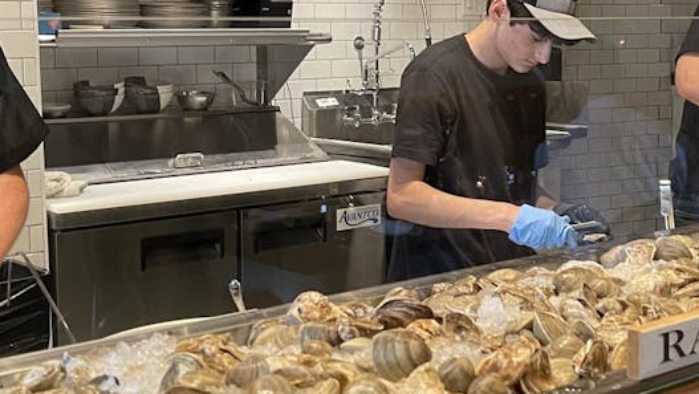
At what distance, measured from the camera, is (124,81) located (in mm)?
3728

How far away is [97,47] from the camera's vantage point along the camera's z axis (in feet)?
14.0

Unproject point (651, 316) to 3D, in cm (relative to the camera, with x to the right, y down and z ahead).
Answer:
(37, 15, 134)

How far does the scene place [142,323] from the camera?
4.59 feet

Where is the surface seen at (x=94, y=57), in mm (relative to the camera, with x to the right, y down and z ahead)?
(-991, -552, 4476)

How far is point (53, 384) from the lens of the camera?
1.12 meters

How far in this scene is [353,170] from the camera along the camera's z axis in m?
1.80

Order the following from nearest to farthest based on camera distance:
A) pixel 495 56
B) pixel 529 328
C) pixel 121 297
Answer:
pixel 529 328
pixel 121 297
pixel 495 56

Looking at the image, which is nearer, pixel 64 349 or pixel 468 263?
pixel 64 349

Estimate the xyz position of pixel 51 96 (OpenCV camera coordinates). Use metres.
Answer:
(-0.70, -0.24, 2.71)

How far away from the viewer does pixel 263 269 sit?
154 centimetres

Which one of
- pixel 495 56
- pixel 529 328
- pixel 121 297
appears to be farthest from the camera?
pixel 495 56

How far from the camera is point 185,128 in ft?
9.40

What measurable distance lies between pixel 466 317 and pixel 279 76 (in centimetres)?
61

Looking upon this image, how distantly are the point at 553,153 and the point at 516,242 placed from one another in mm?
163

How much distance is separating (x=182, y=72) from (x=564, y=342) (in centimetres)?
211

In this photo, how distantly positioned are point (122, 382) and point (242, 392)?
125 mm

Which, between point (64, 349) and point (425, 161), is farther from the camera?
point (425, 161)

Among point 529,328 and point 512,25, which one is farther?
point 512,25

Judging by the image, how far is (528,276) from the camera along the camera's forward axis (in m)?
1.54

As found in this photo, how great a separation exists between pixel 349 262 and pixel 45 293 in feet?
1.43

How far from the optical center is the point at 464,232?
1.73 m

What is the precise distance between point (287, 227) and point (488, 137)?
0.37 metres
